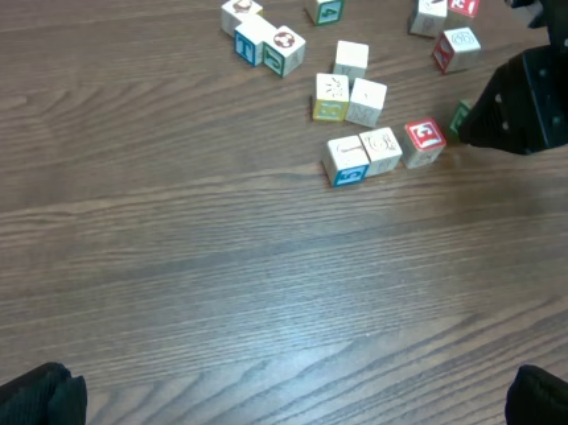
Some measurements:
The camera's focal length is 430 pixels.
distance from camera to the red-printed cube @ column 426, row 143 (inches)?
14.9 in

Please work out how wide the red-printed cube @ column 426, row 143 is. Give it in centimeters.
3.5 cm

